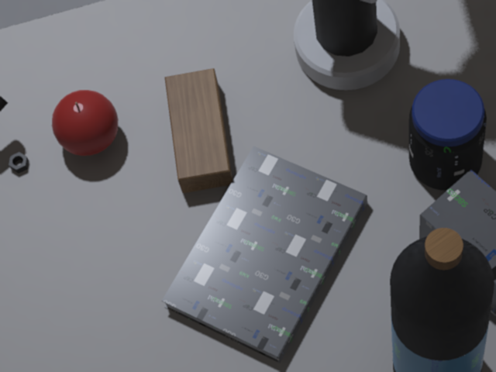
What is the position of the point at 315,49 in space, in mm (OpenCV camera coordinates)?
(76, -152, 1467)

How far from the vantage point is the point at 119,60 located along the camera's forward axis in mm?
1531

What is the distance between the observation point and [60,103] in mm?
1442

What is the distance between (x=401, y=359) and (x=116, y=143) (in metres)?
0.441

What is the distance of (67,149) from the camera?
1.451 m

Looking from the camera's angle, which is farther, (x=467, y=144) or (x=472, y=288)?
(x=467, y=144)

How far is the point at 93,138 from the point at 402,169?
1.107 feet

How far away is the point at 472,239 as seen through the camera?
130.0 cm

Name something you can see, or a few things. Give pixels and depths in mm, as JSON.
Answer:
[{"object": "nut", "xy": [17, 158], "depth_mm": 1482}, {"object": "book", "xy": [266, 253], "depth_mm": 1381}]

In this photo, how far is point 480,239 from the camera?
1.299m

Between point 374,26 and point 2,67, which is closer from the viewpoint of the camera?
point 374,26

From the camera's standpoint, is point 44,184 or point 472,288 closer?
point 472,288

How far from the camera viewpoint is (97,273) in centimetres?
141.4

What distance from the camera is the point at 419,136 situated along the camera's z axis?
133.6cm

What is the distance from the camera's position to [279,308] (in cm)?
135.3

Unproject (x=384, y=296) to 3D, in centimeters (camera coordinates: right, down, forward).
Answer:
(14.1, 11.5, 136.6)

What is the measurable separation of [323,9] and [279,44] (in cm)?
13.6

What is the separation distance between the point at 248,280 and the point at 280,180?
11.9cm
